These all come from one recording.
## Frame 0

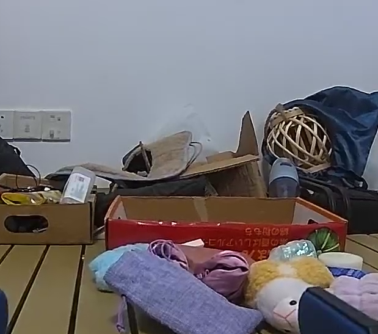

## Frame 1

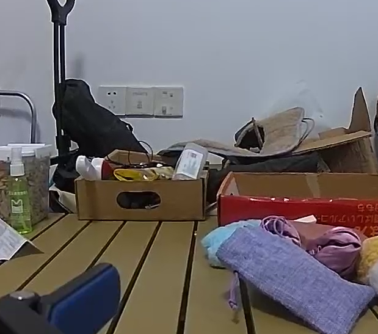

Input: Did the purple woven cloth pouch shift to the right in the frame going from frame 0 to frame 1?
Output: yes
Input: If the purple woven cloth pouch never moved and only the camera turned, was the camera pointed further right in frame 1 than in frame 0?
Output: no
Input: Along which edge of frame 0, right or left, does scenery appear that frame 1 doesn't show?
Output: right
